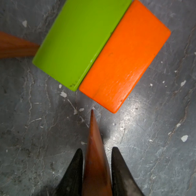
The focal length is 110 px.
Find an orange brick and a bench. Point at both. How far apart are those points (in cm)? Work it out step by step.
Orange brick: at (124, 64), depth ≈ 6.6 cm
Bench: at (9, 119), depth ≈ 9.6 cm
Offset across the image ≈ 10.1 cm
Depth offset = 9.6 − 6.6 = 3.0 cm
Distance = √(offset across the image² + depth offset²) = √(10.1² + 3.0²) = 10.5 cm
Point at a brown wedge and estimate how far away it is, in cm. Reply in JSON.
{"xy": [96, 169], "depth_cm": 6.9}
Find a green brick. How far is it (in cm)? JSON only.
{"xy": [78, 44], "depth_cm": 6.2}
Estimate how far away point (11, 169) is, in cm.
10.5
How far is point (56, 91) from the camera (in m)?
0.095
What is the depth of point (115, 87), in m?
0.069
